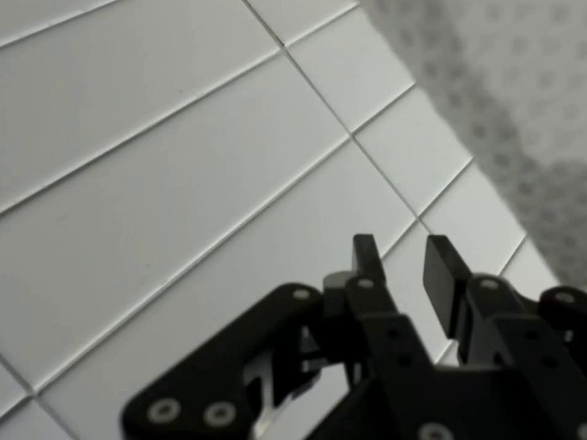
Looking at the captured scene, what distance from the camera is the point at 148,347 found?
21.8cm

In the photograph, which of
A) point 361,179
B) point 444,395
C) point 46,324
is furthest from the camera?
point 361,179

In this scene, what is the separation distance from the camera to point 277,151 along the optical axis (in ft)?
0.880

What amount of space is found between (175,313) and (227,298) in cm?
2.7

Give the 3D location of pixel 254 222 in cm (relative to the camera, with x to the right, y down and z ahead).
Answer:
(-2.1, 0.2, 25.2)

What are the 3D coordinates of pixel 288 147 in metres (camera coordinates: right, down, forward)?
(-0.003, -0.044, 0.272)

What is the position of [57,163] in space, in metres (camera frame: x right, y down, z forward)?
(-0.112, -0.027, 0.224)

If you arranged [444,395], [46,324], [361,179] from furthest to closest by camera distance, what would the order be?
[361,179] > [46,324] > [444,395]

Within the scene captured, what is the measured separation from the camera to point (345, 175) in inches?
11.07

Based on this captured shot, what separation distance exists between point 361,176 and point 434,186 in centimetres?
5.7

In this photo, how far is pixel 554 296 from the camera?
117 millimetres

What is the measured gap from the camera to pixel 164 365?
0.717 feet

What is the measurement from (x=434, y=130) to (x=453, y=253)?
193 mm

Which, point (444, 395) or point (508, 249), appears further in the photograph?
point (508, 249)

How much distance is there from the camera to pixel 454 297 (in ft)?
0.450

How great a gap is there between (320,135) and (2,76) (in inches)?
6.52

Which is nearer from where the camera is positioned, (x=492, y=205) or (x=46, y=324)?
(x=46, y=324)

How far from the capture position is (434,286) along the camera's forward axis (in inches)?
6.36

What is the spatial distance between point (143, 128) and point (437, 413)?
0.705ft

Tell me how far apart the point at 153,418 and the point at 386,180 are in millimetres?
238

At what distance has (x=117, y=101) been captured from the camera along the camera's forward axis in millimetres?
241

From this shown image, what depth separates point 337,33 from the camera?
309 mm

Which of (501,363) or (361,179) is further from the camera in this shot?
(361,179)
